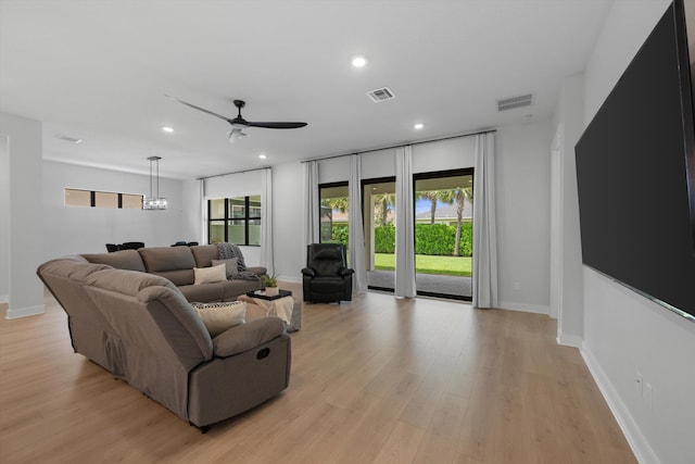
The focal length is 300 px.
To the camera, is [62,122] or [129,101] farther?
[62,122]

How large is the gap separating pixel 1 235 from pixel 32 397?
481 centimetres

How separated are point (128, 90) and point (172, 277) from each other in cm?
266

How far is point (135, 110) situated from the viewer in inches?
169

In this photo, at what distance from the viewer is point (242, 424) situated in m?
2.06

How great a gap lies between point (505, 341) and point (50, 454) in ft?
13.2

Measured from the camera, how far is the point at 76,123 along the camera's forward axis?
15.8ft

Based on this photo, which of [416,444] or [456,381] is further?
[456,381]

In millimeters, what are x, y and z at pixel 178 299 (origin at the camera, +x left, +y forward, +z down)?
(994, 1777, 396)

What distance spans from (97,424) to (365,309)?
142 inches

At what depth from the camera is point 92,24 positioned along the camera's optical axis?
2484mm

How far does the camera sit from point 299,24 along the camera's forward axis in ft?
8.09

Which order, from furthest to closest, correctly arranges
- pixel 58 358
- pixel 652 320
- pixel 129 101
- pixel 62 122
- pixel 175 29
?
pixel 62 122
pixel 129 101
pixel 58 358
pixel 175 29
pixel 652 320

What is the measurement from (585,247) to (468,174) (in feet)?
10.3

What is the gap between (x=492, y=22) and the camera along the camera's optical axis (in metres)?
2.46

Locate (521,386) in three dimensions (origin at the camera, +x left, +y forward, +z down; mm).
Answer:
(-1479, 2562, 1308)

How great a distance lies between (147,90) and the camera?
366 centimetres

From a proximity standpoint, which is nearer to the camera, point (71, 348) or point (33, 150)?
point (71, 348)

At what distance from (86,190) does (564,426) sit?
34.6ft

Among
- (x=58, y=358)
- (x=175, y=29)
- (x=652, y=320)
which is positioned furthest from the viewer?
(x=58, y=358)

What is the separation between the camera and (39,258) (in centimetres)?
474

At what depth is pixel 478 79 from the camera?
135 inches

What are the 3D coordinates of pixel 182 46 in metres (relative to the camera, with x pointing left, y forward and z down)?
(1.50, 2.75, -1.69)
